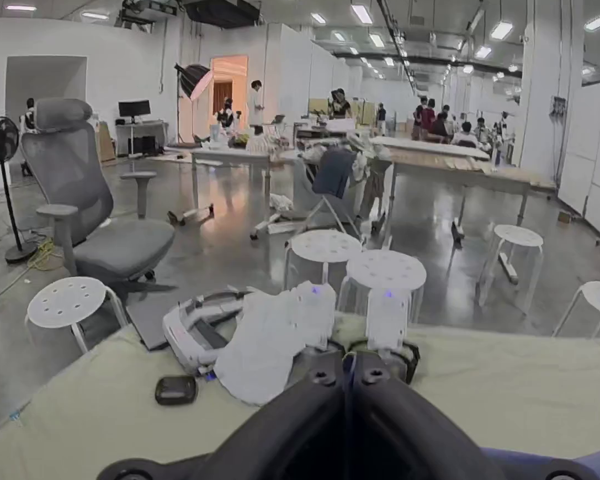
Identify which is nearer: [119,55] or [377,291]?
[377,291]

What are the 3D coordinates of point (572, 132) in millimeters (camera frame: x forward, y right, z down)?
(3440, 4271, -1663)

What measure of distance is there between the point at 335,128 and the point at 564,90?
4.776m

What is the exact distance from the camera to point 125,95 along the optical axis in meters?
5.937

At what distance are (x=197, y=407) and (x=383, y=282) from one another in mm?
738

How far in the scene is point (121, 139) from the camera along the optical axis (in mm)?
6173

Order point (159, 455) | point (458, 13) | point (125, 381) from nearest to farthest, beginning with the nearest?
point (159, 455) < point (125, 381) < point (458, 13)

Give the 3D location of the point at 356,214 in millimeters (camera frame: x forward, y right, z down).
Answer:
(2368, 431, -199)

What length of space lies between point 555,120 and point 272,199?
5.013 m

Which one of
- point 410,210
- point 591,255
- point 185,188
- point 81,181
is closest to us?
point 81,181

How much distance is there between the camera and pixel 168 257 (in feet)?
7.141

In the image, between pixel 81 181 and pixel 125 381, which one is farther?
pixel 81 181

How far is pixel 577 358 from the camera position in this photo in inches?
22.21

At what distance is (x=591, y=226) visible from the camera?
289.0 cm

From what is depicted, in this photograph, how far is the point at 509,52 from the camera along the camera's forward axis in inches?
196.21

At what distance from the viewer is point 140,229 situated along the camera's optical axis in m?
1.471

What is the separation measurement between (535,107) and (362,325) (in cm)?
577.0

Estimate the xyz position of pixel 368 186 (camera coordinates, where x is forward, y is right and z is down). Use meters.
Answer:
(2.243, 0.506, -0.396)

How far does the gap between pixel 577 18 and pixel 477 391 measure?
6.599 m

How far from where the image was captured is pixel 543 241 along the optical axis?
8.342 ft

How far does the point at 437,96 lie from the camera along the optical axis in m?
5.916

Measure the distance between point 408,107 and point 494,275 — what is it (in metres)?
5.358

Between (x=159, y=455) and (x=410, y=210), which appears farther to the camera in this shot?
(x=410, y=210)
